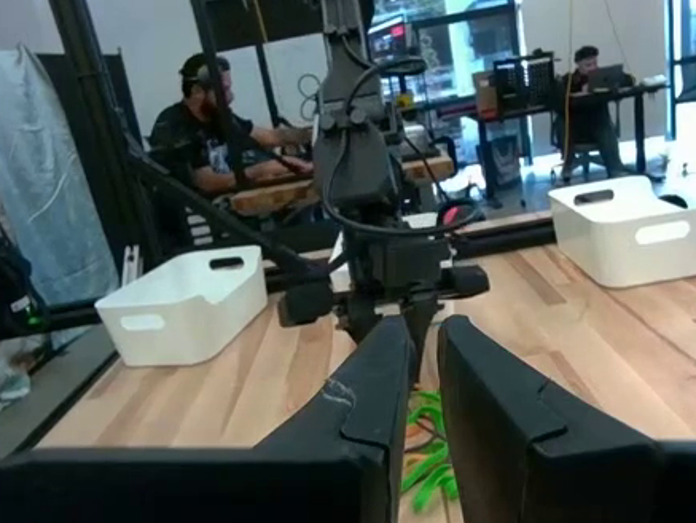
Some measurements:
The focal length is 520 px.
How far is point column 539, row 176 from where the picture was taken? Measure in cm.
368.9 centimetres, roughly.

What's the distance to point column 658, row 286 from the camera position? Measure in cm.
The depth is 54.6 centimetres.

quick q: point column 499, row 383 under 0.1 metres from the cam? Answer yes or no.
Yes.

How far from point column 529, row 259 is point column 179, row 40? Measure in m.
Somewhere around 3.439 metres.

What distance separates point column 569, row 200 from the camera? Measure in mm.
Maybe 706 millimetres.

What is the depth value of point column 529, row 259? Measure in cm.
Estimated at 71.1 centimetres.

